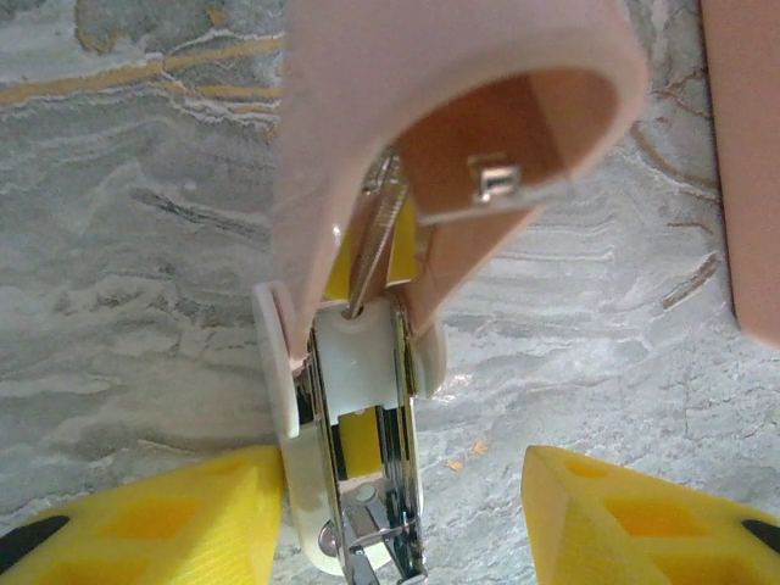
(1) Distance of the stapler @ (354, 402) from the lens?
Solution: about 7.9cm
(2) With depth held fixed, what translation aligns the gripper with the stapler @ (354, 402)?
Solution: left by 0.8cm; up by 2.1cm
